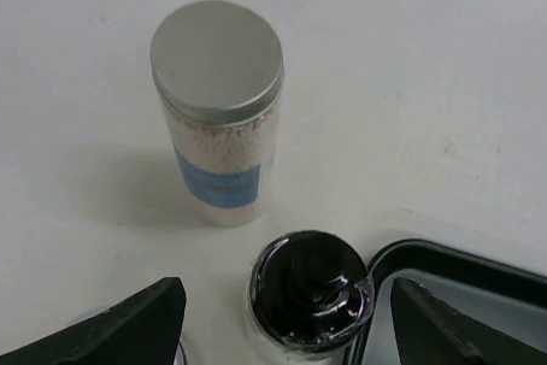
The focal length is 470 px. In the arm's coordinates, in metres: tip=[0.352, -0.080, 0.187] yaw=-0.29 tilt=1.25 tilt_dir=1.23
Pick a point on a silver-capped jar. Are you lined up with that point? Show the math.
Silver-capped jar: at (216, 117)
Where the gripper would land if it went straight down: (269, 325)
Offset right in the image ≈ -0.028 m
Offset up in the image ≈ 0.083 m
Image right, in the arm's axes = (cos(yaw), sin(yaw)) = (cos(-0.29), sin(-0.29)) = (0.958, -0.286)
Image up, in the arm's axes = (-sin(yaw), cos(yaw)) = (0.286, 0.958)
Move = offset right · image right + offset up · image up = -0.028 · (0.958, -0.286) + 0.083 · (0.286, 0.958) = (-0.003, 0.088) m
New position = tip + move = (0.352, -0.080) + (-0.003, 0.088) = (0.349, 0.008) m
Distance to move = √((-0.003)² + 0.088²) = 0.088 m
Lined up (within 0.02 m)? 0.088 ≥ 0.02, so no
